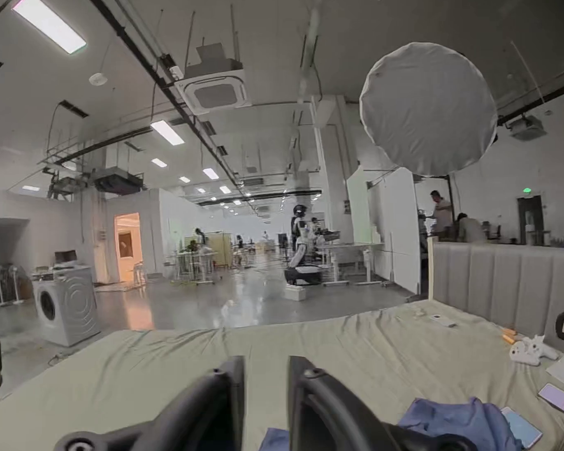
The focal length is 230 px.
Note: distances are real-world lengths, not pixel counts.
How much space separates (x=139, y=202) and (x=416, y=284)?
25.275ft

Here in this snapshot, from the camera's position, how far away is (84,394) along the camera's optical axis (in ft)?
1.41

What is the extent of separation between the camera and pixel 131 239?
6.62 meters

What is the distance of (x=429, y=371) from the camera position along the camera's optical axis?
54.6 cm

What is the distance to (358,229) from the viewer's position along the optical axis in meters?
4.49

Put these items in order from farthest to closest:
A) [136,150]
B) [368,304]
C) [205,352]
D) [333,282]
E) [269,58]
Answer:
[136,150]
[269,58]
[333,282]
[368,304]
[205,352]

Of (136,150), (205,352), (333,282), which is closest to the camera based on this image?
(205,352)

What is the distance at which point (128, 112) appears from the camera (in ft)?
17.48

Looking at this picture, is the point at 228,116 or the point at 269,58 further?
the point at 228,116

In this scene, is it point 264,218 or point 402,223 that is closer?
point 402,223

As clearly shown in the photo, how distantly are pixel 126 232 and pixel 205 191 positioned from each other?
3091 mm

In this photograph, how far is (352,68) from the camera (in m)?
5.02

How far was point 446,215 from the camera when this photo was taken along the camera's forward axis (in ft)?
12.93

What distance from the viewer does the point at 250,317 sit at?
280.6 cm

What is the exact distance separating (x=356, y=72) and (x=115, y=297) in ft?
26.61

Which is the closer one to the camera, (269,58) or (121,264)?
(269,58)

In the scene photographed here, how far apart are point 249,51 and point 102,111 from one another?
4.37 m

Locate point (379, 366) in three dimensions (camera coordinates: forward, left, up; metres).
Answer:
(0.642, -0.337, -0.455)

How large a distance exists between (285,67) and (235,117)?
2620 millimetres

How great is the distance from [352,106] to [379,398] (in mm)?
7898

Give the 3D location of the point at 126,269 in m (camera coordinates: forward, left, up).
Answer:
(6.350, 5.028, -1.294)

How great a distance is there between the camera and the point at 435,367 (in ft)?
1.83

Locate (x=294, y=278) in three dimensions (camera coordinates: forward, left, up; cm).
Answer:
(428.9, -24.4, -99.5)
